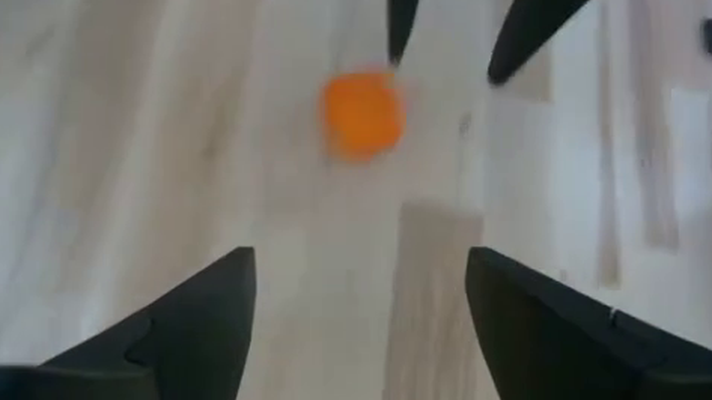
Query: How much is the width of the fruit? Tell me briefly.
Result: Approximately 3.8 cm.
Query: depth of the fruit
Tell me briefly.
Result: 23.2 cm from the camera.
